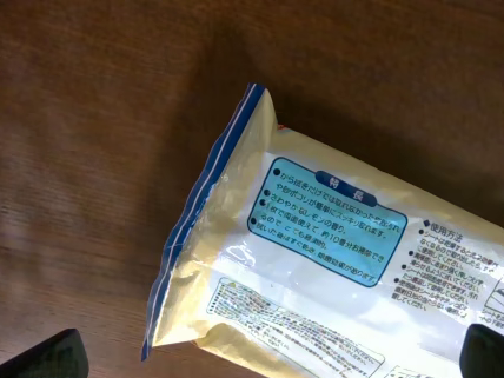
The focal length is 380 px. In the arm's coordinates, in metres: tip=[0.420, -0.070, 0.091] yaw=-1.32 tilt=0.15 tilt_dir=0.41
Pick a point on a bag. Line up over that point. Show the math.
Bag: pixel (331, 276)
Where the gripper would land: (278, 245)
Offset right in the image ≈ 0.022 m
Offset up in the image ≈ -0.013 m
Image right, in the arm's axes = (cos(yaw), sin(yaw)) = (cos(-1.32), sin(-1.32)) = (0.248, -0.969)
Image up, in the arm's axes = (-sin(yaw), cos(yaw)) = (0.969, 0.248)
Move = offset right × image right + offset up × image up = 0.022 × (0.248, -0.969) + (-0.013) × (0.969, 0.248) = (-0.007, -0.025) m
New position = tip + move = (0.420, -0.070) + (-0.007, -0.025) = (0.413, -0.095) m
Distance to move = √((-0.007)² + (-0.025)²) = 0.026 m
Lined up before moving (within 0.02 m)? 0.026 ≥ 0.02, so no
